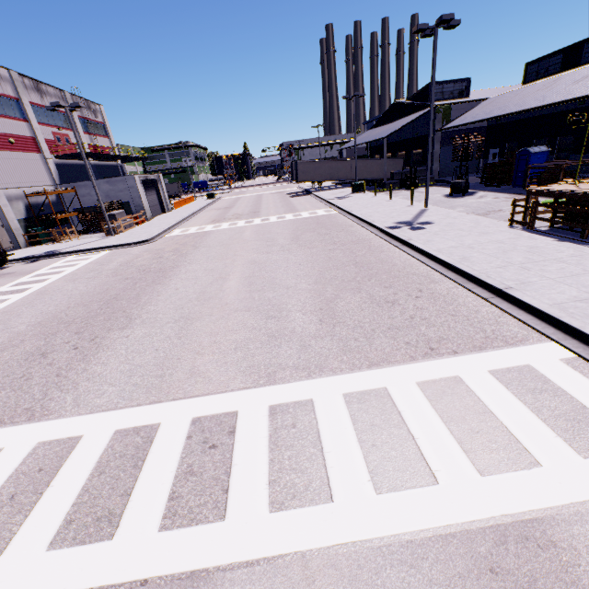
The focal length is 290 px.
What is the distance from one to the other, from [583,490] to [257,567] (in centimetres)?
397

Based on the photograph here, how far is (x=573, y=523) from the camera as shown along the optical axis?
3279mm

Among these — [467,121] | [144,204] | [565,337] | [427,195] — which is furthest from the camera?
[144,204]

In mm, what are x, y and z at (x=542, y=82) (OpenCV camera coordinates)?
(21818, -18661, 25906)

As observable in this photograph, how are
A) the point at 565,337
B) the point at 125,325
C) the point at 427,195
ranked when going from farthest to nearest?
the point at 427,195 > the point at 125,325 > the point at 565,337

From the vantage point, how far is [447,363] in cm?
592

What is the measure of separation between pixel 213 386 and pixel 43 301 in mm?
11252

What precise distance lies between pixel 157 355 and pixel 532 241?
13.6 metres

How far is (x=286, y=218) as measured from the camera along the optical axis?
24.9m

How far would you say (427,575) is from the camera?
3025 mm

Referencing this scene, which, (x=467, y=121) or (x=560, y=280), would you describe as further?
(x=467, y=121)

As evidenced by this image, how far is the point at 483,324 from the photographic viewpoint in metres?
7.04

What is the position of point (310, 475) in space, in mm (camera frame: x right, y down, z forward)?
(227, 2547, 4148)

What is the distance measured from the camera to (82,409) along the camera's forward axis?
6.01 metres

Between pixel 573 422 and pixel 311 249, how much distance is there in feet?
38.8

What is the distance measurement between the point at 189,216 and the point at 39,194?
13.6 metres

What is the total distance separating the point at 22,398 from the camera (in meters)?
6.59

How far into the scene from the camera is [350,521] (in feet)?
11.7

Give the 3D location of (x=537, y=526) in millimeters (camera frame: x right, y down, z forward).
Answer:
(2719, 2595, 3289)

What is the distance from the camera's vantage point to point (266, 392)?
228 inches

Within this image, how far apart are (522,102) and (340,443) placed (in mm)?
31650

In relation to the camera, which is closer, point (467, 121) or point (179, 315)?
point (179, 315)

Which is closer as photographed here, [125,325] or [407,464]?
[407,464]
